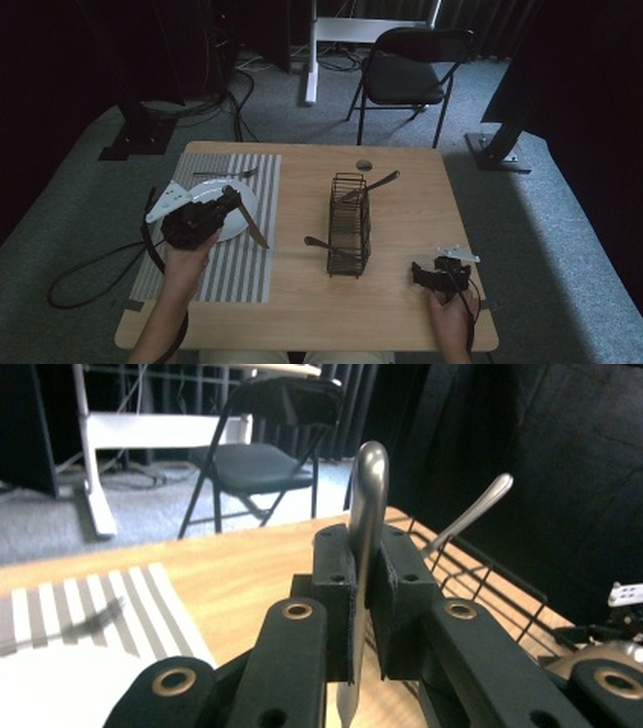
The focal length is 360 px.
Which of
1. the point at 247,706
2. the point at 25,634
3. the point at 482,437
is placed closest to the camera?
the point at 247,706

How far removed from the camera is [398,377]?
1386mm

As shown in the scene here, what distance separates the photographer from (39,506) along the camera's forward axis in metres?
1.562

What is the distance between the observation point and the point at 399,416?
143.8 cm

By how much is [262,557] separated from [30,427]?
125.0 centimetres

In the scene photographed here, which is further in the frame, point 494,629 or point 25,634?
point 25,634

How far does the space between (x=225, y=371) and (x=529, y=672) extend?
2086 millimetres

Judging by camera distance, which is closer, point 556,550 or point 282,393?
point 282,393

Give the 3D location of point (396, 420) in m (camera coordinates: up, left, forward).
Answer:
(0.513, -0.308, 1.453)

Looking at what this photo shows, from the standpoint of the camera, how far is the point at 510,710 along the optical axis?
0.160ft

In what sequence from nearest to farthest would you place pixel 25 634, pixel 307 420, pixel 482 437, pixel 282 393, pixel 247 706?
1. pixel 247 706
2. pixel 25 634
3. pixel 282 393
4. pixel 307 420
5. pixel 482 437

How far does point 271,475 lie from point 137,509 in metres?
0.835

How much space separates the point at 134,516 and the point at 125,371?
2.111ft

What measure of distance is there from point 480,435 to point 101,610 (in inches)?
56.02

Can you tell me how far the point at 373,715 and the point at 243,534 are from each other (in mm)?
339

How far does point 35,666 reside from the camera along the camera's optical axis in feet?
1.002

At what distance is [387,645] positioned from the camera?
8.2cm

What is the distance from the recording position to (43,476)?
4.386 feet

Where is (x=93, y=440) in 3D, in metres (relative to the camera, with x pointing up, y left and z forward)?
(0.471, 1.016, 1.578)

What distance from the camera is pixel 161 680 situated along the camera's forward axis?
56mm

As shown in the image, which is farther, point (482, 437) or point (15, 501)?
point (15, 501)

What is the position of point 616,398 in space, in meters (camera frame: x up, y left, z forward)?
(0.440, -0.873, 1.042)

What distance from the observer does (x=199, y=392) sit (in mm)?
1830
